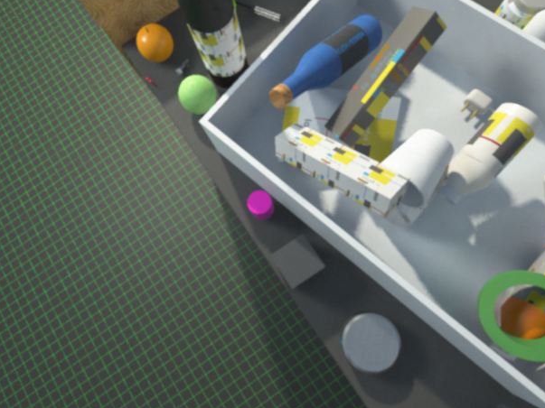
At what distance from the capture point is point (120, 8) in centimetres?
62.9

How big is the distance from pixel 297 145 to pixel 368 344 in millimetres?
308

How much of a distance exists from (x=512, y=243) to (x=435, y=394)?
0.869 ft

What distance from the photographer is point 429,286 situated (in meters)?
0.545

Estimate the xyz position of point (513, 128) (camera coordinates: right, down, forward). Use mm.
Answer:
(319, -100, 459)

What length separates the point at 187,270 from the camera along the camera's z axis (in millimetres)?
1307

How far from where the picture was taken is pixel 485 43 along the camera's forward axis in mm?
546

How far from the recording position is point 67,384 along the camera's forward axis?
125.0 centimetres

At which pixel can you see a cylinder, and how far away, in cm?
(260, 205), 54.4 cm

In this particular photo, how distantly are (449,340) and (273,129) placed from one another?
1.463 feet

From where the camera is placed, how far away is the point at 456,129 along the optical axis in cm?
59.7

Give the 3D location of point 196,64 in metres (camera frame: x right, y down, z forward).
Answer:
(-0.149, -0.273, 0.669)

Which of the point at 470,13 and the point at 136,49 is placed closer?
the point at 470,13

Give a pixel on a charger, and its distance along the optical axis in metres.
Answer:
(477, 103), 0.581 metres

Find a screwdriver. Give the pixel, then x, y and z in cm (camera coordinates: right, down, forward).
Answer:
(263, 12), at (-1.8, -37.4, 67.0)

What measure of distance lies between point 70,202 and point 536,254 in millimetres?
1525

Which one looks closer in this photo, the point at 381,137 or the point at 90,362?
the point at 381,137

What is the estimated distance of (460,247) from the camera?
0.554 metres

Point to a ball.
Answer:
(197, 94)

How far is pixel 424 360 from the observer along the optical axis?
525mm
